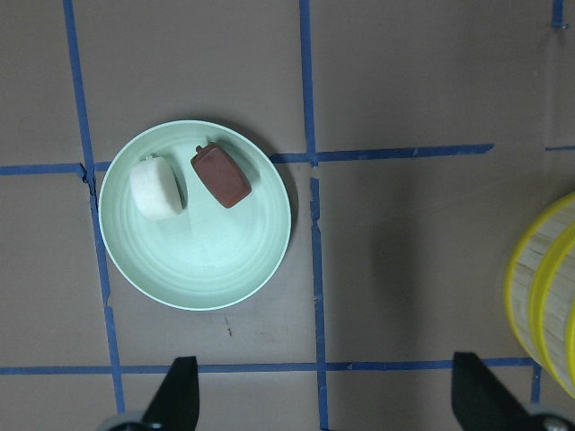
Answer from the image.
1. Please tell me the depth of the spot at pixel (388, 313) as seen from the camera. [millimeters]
about 467 millimeters
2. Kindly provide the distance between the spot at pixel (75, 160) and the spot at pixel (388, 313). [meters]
about 0.387 meters
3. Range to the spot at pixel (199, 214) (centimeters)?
about 45.5 centimeters
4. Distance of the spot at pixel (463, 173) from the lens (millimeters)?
about 437 millimeters
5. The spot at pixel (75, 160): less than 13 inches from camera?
no
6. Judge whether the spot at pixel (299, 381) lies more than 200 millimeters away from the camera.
yes
